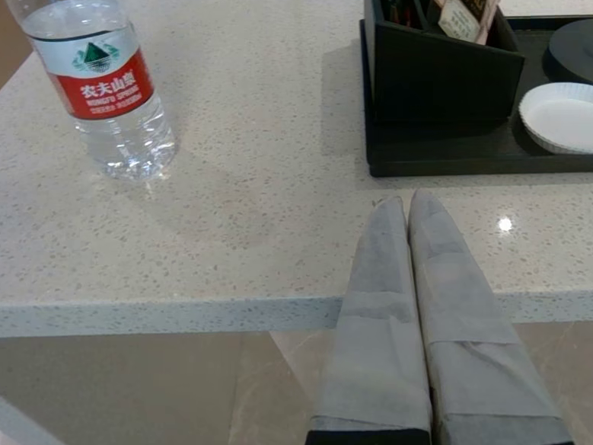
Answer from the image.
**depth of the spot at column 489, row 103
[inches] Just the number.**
15.5

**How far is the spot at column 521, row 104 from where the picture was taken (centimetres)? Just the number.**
39.6

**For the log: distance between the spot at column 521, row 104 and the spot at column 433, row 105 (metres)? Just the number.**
0.076

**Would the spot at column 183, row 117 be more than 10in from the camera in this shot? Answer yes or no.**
yes

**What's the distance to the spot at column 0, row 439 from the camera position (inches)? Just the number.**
48.4

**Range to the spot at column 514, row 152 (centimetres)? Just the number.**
37.6

